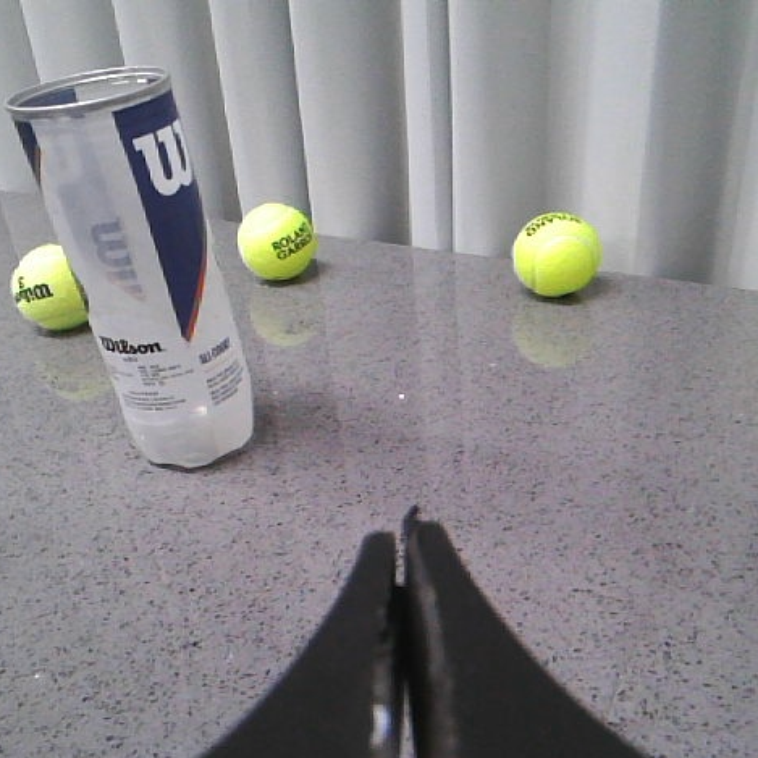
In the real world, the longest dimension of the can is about 0.209 m.
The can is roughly 0.064 m across.
